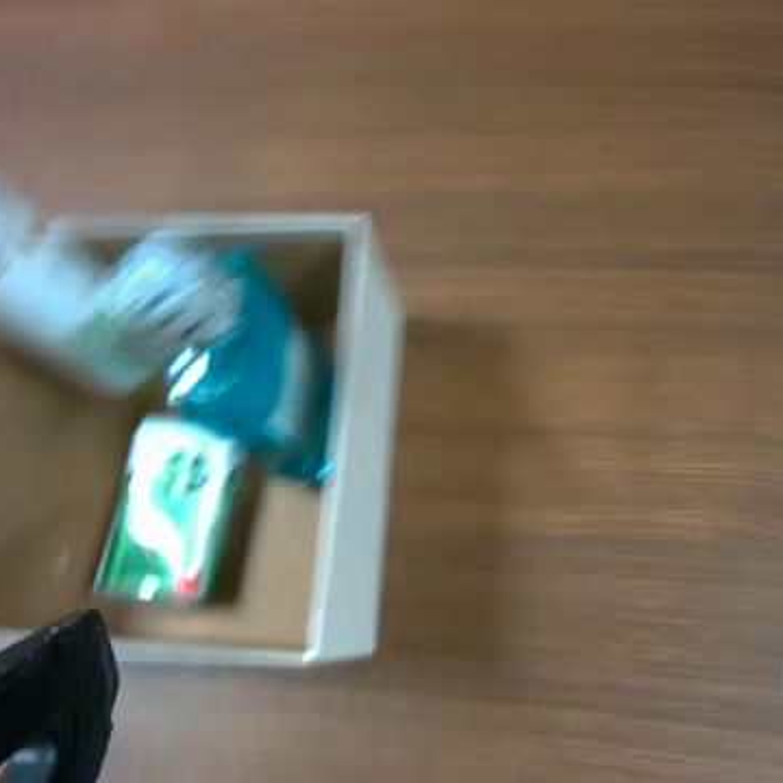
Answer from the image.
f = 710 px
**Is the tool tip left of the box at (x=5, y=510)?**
No.

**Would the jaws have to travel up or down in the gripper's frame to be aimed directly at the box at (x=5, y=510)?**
To aim directly at the box at (x=5, y=510), the end effector must shift, in its own frame, down.

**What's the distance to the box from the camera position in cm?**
The estimated depth of the box from the camera is 34.3 cm.

